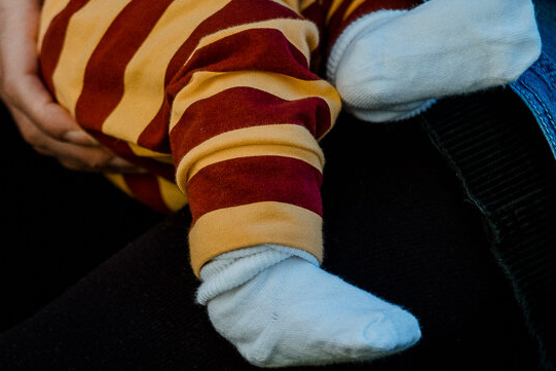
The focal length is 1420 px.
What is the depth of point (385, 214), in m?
0.748
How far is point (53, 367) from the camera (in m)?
0.724
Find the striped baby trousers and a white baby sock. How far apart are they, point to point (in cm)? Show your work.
Striped baby trousers: pixel (209, 33), depth ≈ 70.6 cm
White baby sock: pixel (297, 310), depth ≈ 65.1 cm
Offset across the image ≈ 14.4 cm
Depth offset = 70.6 - 65.1 = 5.5 cm
Straight-line distance = sqrt(offset across the image^2 + depth offset^2) = sqrt(14.4^2 + 5.5^2) = 15.4 cm
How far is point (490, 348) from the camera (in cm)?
75.1
